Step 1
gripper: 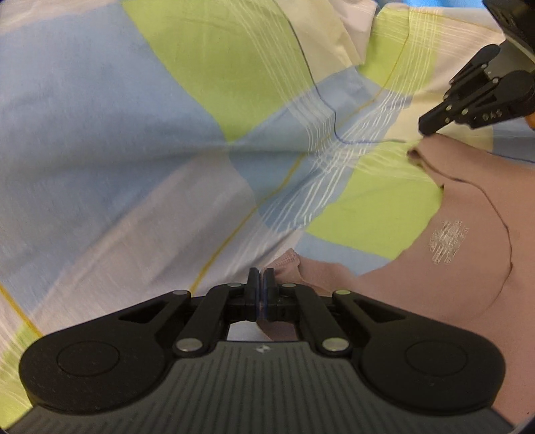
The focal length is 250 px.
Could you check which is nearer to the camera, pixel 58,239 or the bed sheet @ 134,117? pixel 58,239
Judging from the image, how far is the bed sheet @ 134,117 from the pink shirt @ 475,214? 24.5 centimeters
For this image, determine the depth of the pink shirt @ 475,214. 14.1 centimeters
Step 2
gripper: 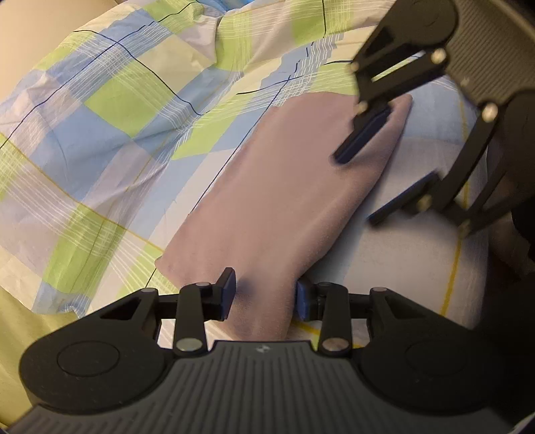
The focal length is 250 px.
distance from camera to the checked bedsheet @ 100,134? 39.7 centimeters
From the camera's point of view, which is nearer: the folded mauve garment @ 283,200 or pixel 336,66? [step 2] the folded mauve garment @ 283,200
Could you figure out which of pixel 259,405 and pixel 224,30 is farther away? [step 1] pixel 224,30
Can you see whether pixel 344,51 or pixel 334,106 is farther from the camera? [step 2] pixel 344,51
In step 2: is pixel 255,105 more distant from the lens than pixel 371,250 yes
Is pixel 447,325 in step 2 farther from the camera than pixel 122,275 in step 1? no
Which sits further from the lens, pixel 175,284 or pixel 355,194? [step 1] pixel 355,194
